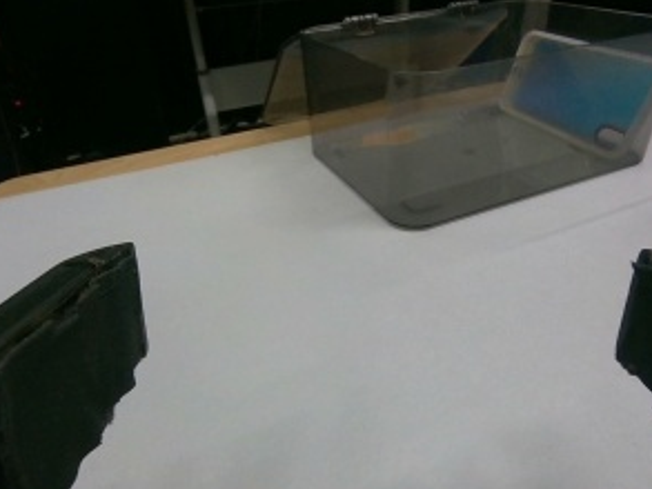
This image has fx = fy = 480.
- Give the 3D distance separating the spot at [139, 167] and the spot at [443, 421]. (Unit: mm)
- 379 millimetres.
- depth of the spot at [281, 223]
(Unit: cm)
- 33.0 centimetres.
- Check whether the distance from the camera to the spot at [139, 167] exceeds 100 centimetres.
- Nope.
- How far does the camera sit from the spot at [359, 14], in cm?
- 183.2 centimetres.
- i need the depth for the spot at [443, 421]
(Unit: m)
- 0.192 metres.
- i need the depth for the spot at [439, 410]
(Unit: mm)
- 196 millimetres.
